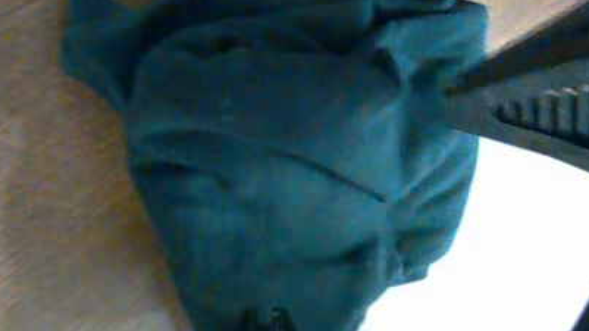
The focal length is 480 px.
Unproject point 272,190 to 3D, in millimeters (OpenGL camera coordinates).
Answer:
(-8, -8, -158)

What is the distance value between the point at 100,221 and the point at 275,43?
0.280ft

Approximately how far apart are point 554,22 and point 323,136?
0.241ft

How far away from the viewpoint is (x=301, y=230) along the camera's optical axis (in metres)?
0.168

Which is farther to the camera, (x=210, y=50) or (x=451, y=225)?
(x=451, y=225)

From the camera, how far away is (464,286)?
328mm

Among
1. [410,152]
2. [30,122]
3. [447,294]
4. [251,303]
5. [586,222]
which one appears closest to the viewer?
[30,122]

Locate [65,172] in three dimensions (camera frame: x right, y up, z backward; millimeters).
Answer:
(-74, -2, -150)

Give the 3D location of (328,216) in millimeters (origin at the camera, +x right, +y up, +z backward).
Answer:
(12, -18, -171)

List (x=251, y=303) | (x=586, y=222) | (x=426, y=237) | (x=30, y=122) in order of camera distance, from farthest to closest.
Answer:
(x=586, y=222), (x=426, y=237), (x=251, y=303), (x=30, y=122)

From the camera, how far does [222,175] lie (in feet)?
0.496

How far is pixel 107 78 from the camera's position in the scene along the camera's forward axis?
14.4cm

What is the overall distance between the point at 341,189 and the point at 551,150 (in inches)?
2.64

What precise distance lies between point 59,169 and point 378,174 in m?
0.109

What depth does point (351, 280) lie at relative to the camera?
18.3cm

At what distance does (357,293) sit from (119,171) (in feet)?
0.324

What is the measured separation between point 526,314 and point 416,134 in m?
0.289

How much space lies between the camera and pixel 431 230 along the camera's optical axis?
0.223 m

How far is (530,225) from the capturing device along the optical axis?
0.375 metres

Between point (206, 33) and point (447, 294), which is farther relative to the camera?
point (447, 294)

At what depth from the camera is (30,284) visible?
149mm

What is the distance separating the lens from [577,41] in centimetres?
12.6

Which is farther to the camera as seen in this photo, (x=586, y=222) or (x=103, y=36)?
(x=586, y=222)
